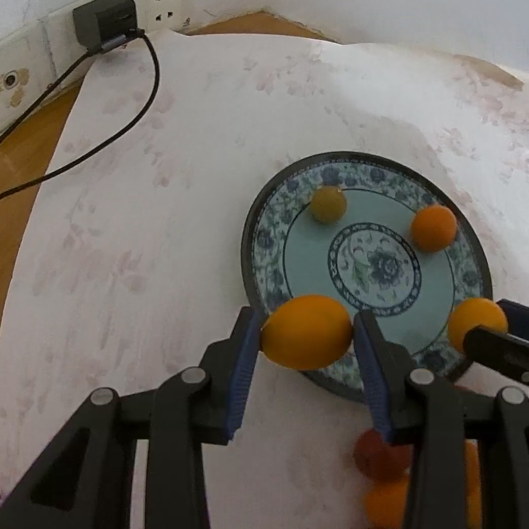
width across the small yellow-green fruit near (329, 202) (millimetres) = 24
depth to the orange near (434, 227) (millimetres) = 197
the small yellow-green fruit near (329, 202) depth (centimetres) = 19
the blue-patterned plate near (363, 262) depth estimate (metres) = 0.20
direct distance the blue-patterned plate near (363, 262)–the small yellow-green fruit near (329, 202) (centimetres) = 4
